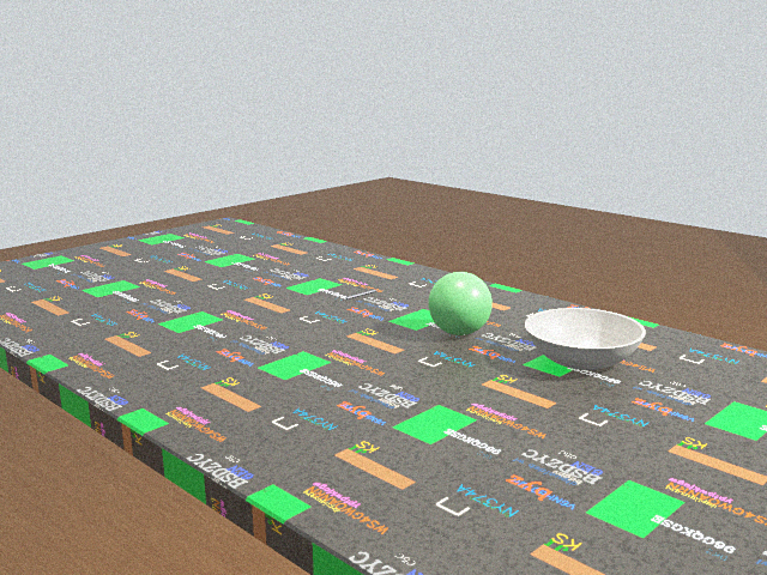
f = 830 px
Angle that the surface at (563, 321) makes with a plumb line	31°
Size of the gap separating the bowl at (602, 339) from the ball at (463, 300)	5cm
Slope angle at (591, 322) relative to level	59°
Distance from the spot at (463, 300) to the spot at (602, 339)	14cm
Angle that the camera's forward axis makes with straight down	73°
